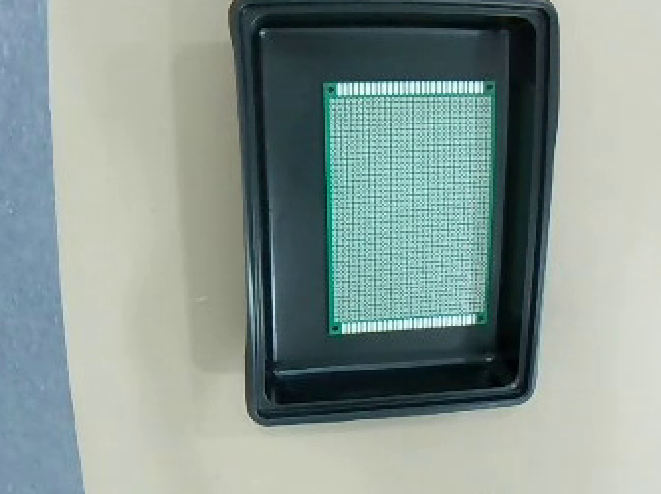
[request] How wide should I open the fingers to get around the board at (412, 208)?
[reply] Roughly 8.0 cm.
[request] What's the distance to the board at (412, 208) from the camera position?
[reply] Roughly 32.5 cm.
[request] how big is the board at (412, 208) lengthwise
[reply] Roughly 11.9 cm.
